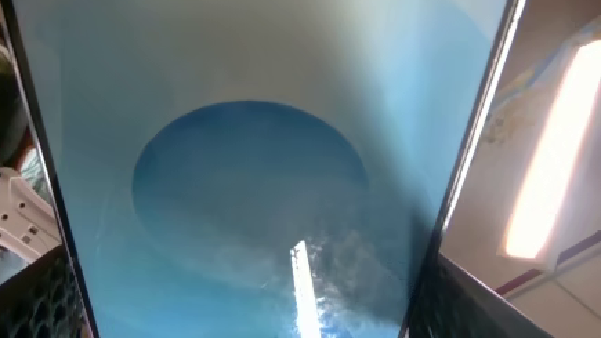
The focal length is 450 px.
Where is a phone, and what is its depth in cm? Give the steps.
Location: (257, 51)
Endpoints: (33, 132), (478, 132)
Size in the image = 478 − 33 = 445 px
Actual size ≈ 7.6 cm
Depth = focal length × actual size / size in the image = 450 × 7.6 / 445 = 7.7 cm
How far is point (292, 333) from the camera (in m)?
0.101
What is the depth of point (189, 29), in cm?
6.8
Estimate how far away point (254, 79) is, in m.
0.072
